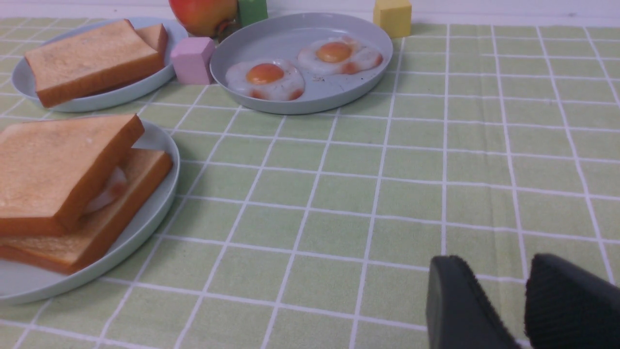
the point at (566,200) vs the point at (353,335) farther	the point at (566,200)
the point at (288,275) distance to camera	0.28 m
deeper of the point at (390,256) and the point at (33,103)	the point at (33,103)
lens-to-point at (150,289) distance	0.28 m
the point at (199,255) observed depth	0.30 m
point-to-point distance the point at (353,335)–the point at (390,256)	0.06 m
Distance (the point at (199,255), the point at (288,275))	0.07 m
